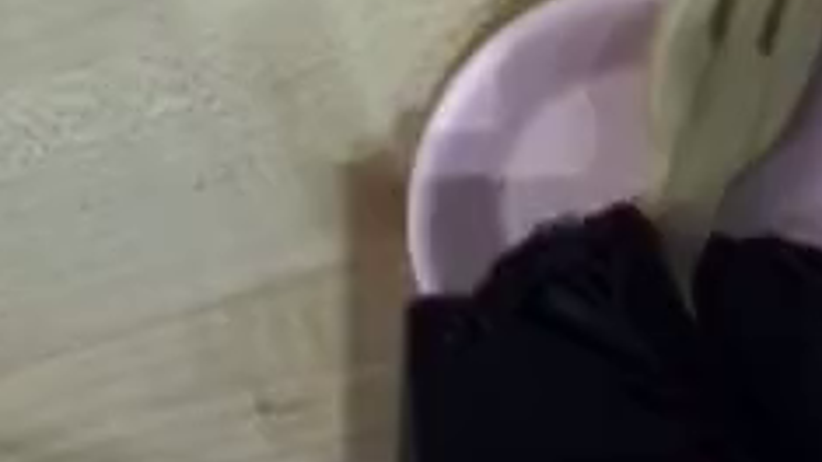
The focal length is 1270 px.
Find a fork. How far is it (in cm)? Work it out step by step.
Position in the image: (736, 50)
Opposite edges: (652, 54), (798, 103)
Apparent size = sqrt((798 - 652)^2 + (103 - 54)^2) = 154 px
Actual size ≈ 2.4 cm
Depth = focal length * actual size / apparent size = 1270 * 2.4 / 154 = 19.8 cm
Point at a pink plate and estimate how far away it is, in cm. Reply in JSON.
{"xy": [529, 145], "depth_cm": 21.4}
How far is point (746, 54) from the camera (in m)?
0.199
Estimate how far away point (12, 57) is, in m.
0.208
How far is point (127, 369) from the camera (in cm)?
22.4
